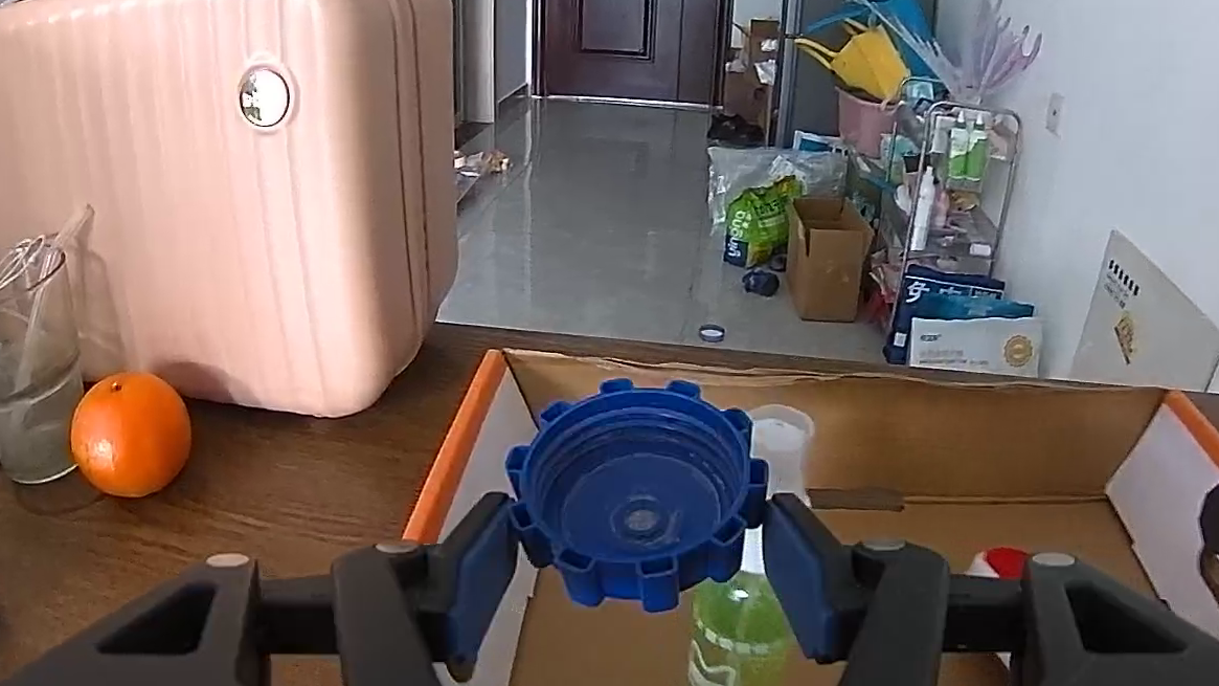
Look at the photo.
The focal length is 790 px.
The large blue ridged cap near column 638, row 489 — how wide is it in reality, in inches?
1.9 in

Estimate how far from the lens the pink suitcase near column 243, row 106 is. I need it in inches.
11.7 in

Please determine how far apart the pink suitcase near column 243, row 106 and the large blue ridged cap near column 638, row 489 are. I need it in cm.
25.7 cm

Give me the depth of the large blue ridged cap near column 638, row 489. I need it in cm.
15.5 cm

